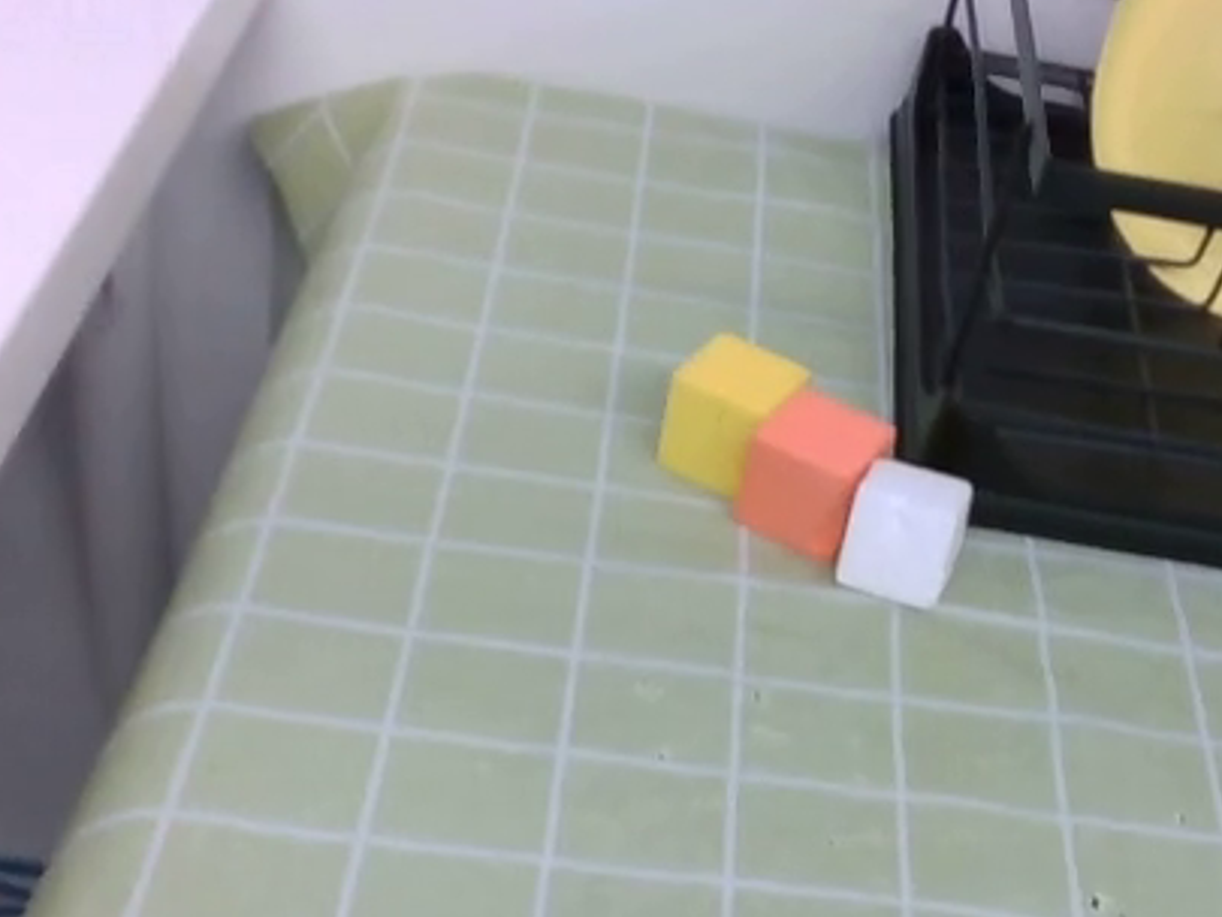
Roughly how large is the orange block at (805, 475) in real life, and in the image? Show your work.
True size ≈ 4.6 cm
Edges: (775, 537), (841, 405)
Size in pixels = √((841 - 775)² + (537 - 405)²) = 148 px
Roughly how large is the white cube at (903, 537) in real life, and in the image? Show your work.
True size ≈ 4.0 cm
Edges: (887, 596), (922, 468)
Size in pixels = √((922 - 887)² + (596 - 468)²) = 133 px
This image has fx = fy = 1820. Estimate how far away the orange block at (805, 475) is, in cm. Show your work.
Distance = focal length × true size / size in pixels = 1820 × 4.6 / 148 = 56.6 cm
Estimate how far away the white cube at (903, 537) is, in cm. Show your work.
Distance = focal length × true size / size in pixels = 1820 × 4.0 / 133 = 54.7 cm
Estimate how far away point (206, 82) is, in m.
0.702
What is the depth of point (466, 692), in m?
0.506
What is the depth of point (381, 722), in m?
0.492
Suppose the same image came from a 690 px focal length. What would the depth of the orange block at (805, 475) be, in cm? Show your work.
Distance = focal length × true size / size in pixels = 690 × 4.6 / 148 = 21.4 cm
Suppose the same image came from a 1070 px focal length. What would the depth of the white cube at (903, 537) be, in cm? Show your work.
Distance = focal length × true size / size in pixels = 1070 × 4.0 / 133 = 32.2 cm
